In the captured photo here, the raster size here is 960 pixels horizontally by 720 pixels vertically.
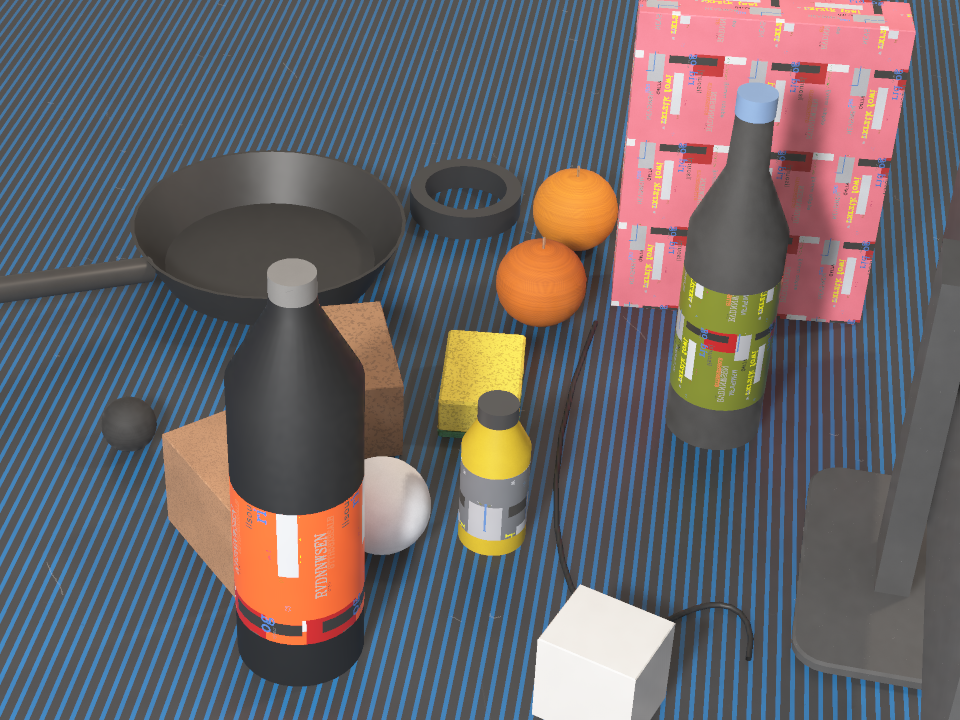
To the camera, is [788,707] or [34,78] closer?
[788,707]

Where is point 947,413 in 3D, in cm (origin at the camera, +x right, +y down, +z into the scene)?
(31.3, 3.6, 129.1)

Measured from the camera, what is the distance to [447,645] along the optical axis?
134.9cm

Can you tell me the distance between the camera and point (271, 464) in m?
1.197

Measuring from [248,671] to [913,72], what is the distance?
1.092 metres

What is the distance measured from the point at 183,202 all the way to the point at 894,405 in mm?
658

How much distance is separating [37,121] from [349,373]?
832mm

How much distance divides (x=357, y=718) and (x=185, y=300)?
49.3 cm

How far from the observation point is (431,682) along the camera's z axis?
1320mm

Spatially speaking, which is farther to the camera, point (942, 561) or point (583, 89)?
point (583, 89)

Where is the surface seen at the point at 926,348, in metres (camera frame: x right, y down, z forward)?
(0.295, -0.008, 1.273)

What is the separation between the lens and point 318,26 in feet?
6.848

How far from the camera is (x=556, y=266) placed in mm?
1616

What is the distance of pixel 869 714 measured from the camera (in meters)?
1.312

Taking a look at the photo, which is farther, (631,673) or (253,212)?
(253,212)

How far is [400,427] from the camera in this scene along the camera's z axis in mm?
1495

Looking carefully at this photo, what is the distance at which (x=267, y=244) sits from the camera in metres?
1.737
